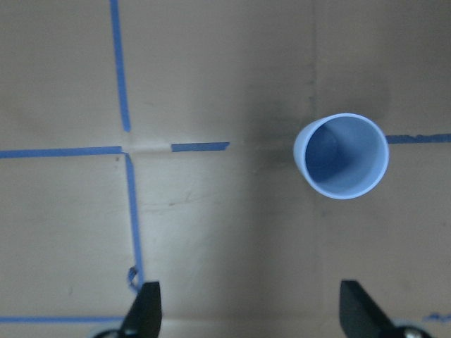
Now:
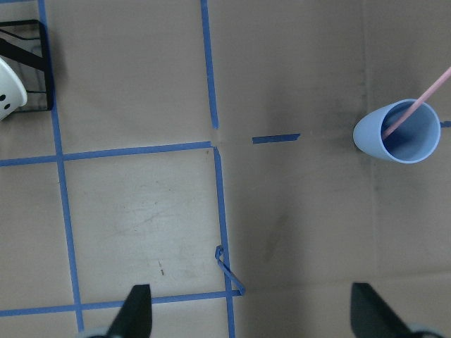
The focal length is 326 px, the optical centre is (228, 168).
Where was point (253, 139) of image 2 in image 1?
[172, 146]
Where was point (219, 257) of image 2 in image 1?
[132, 280]
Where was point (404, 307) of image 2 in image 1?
out of view
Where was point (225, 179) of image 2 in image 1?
[138, 192]
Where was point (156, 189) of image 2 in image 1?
[58, 198]
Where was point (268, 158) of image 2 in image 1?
[190, 169]
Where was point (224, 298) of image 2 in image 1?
hidden
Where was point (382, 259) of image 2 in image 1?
[324, 295]
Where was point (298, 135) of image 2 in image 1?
[227, 144]
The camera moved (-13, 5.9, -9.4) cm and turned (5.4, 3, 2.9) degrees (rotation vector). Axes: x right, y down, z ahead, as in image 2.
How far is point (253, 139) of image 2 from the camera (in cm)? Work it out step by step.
Match in image 1: (172, 146)
Lens distortion: small
With the camera's turn undone = (172, 146) rotated by (-5.4, -3, -2.9) degrees = (154, 180)
Shift in x = 154 − 253 = -99 px
Pixels from centre = 154 − 228 = -74 px
Depth = (focal length × move right − pixels from centre × move ahead) / shift = (326 × (-13) − (-74) × (-9.4)) / (-99) = (-4238 − 695.6) / (-99) = -4933.6 / (-99) = 49.8 cm
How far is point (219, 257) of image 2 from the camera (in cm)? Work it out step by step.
Match in image 1: (132, 280)
Lens distortion: small
With the camera's turn undone = (132, 280) rotated by (-5.4, -3, -2.9) degrees = (116, 323)
Shift in x = 116 − 219 = -103 px
Pixels from centre = 116 − 228 = -112 px
Depth = (focal length × move right − pixels from centre × move ahead) / shift = (326 × (-13) − (-112) × (-9.4)) / (-103) = (-4238 − 1052.8) / (-103) = -5290.8 / (-103) = 51.4 cm
